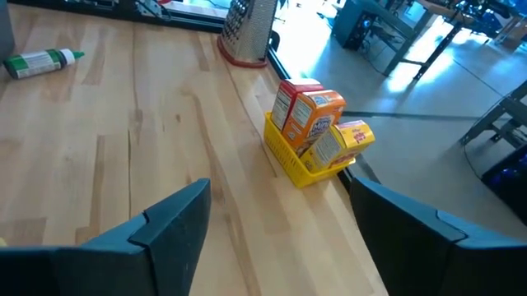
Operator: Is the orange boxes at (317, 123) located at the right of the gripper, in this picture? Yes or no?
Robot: Yes
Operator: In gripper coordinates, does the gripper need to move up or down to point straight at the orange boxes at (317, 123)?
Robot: Down
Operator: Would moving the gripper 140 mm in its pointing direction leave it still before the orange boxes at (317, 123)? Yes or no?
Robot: Yes
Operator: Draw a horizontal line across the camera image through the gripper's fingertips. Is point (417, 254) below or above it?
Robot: Below
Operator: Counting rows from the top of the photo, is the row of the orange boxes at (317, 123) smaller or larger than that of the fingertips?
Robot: Smaller
